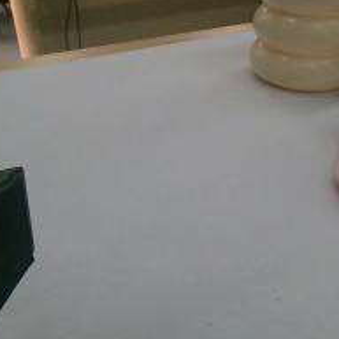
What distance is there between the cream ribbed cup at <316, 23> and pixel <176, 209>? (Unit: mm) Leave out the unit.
206
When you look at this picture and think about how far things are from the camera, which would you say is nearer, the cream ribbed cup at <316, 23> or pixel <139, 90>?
cream ribbed cup at <316, 23>
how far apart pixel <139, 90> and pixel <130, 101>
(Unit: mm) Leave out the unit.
24
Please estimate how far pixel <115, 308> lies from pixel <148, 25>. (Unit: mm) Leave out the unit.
1623
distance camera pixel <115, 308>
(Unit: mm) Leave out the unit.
165
